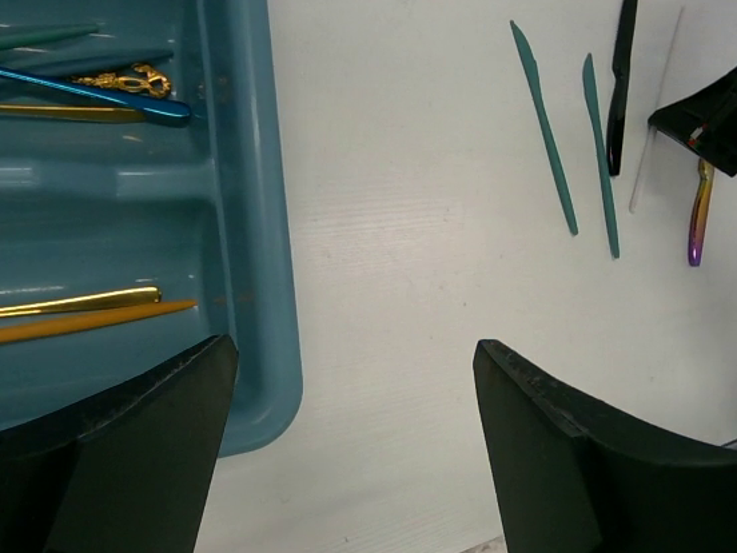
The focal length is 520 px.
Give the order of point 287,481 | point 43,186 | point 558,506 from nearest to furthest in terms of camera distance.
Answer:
point 558,506
point 43,186
point 287,481

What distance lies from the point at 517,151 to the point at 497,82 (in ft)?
0.192

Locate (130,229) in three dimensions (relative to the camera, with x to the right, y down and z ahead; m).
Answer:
(-0.131, -0.026, 0.286)

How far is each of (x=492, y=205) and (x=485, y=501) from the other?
0.237 meters

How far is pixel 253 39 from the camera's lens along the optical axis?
0.251 metres

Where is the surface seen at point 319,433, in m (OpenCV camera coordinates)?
(-0.033, 0.107, 0.354)

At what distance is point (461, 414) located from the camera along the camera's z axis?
0.402m

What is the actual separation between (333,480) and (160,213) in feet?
0.687

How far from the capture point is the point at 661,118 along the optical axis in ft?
1.590

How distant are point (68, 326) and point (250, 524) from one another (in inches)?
6.55

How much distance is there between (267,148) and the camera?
25.2 centimetres

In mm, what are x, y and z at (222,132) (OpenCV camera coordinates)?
(-75, -74, 270)

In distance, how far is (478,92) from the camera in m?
0.419

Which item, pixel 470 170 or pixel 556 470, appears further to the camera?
pixel 470 170

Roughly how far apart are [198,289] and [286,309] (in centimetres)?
8.9

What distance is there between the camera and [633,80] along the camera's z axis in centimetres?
49.7

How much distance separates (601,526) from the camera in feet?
0.221

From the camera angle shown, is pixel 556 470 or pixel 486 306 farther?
pixel 486 306

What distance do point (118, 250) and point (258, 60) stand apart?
5.19 inches

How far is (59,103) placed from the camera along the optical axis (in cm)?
28.7

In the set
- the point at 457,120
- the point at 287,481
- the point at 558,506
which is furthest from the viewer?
the point at 457,120

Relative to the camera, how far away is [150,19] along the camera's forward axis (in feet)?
0.970

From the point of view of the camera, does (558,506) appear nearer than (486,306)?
Yes
